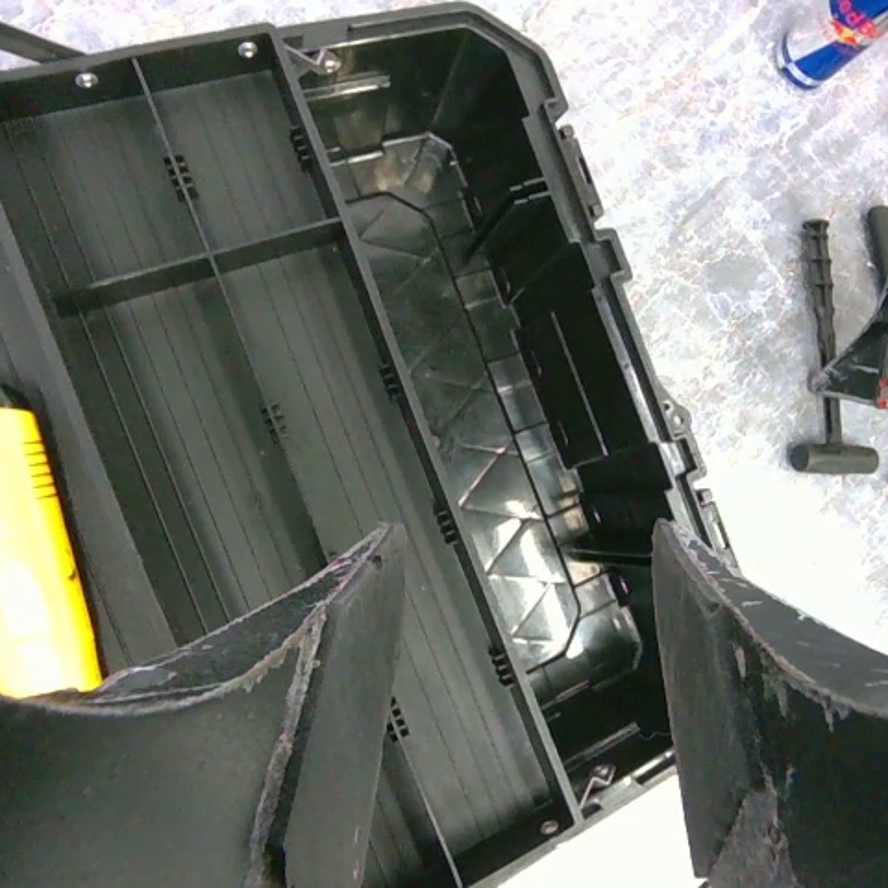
side-to-side offset of the yellow utility knife near (19, 587) from fingertips
Round it. Answer: 16 cm left
Project the fingertip-to-yellow utility knife near (19, 587) vector onto the approach axis: how long is it? Round it. Answer: 3 cm
